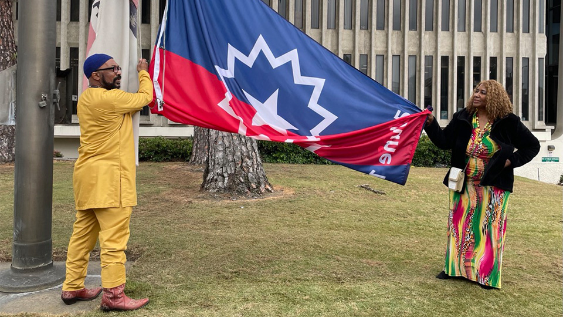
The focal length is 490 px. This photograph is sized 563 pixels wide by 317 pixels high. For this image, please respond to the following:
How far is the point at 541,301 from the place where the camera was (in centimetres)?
454

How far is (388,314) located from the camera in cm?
410

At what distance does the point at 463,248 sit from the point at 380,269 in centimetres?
94

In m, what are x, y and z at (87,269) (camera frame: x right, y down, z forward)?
(-2.06, 1.18, 5.17)

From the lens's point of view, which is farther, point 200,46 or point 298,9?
point 298,9

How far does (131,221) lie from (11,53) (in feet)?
38.7

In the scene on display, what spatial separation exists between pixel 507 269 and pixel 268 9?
395 cm

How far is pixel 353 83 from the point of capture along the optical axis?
16.6 feet

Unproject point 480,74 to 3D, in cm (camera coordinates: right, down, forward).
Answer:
(1067, -451, 2605)

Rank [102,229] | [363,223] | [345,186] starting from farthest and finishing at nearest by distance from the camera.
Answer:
[345,186] > [363,223] > [102,229]

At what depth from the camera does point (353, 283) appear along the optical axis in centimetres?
493

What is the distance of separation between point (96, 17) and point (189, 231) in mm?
3461

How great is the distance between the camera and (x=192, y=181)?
11.9 m

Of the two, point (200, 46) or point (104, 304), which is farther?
point (200, 46)

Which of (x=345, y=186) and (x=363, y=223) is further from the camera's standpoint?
(x=345, y=186)

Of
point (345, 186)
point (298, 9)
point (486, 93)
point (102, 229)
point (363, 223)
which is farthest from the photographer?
point (298, 9)

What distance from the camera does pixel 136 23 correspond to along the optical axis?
473cm

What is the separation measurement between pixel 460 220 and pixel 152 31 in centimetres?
2254

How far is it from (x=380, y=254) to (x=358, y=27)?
21431 millimetres

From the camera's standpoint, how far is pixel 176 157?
1880cm

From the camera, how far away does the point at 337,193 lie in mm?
10773

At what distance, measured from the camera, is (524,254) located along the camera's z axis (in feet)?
20.7

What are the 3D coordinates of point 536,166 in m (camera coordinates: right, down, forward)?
(10.83, 0.34, 20.61)
